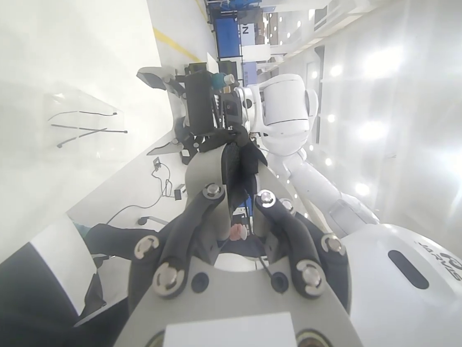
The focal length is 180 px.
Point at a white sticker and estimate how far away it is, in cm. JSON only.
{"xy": [261, 343], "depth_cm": 4.7}
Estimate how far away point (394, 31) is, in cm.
400.4
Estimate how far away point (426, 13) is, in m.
3.569
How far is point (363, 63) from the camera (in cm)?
456.2
